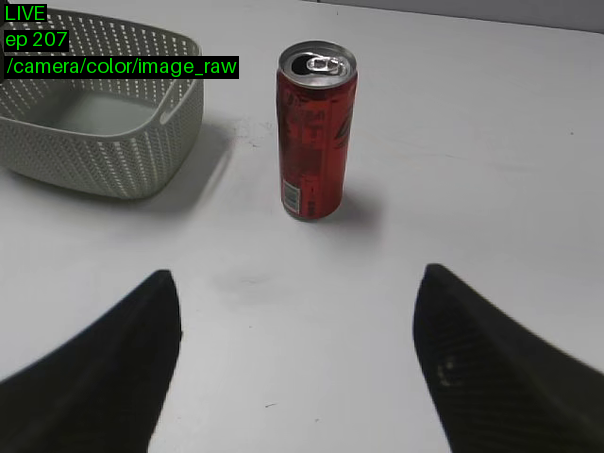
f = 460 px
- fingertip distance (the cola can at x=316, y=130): 21.0 centimeters
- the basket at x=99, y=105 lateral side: Left
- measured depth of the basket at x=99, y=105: 48.8 centimeters
